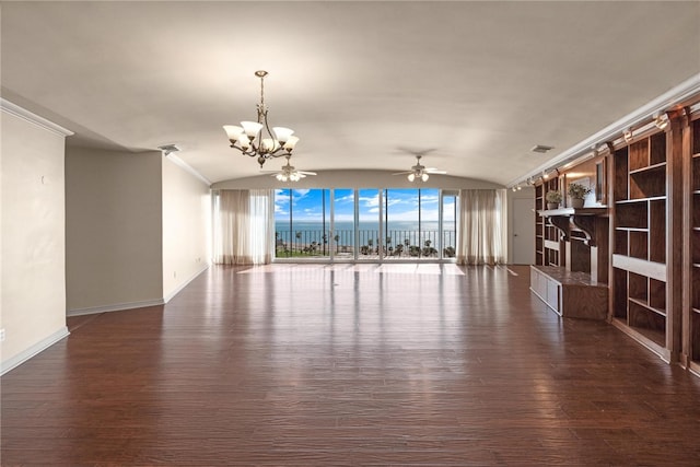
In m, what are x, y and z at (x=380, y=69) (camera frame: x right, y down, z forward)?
(0.25, -1.37, 3.60)

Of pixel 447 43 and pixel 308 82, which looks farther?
pixel 308 82

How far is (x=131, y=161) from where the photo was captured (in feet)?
20.9

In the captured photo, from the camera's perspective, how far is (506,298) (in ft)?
22.7

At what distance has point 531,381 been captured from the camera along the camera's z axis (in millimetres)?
3420

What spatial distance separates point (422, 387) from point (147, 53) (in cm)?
320

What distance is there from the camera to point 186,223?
862cm

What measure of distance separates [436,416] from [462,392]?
464 mm

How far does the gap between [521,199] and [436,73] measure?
9.07m

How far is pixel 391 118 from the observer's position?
5.46 metres

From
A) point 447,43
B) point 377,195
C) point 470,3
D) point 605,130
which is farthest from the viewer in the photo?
point 377,195

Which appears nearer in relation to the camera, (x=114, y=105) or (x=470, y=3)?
(x=470, y=3)

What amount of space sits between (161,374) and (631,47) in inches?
169

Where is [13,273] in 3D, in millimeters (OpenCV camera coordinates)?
(-3042, 366, 3912)

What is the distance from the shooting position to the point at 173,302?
674cm

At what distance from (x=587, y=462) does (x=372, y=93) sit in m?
3.45

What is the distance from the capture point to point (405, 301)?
21.9 ft

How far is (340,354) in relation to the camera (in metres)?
4.11

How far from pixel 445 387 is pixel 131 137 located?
4.75 metres

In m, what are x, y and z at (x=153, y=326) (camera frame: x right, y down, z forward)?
(-2.38, 1.13, 5.25)

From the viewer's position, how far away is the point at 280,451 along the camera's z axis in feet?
7.98

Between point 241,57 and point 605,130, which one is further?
point 605,130

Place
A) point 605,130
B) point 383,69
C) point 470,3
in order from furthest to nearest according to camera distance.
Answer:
point 605,130, point 383,69, point 470,3
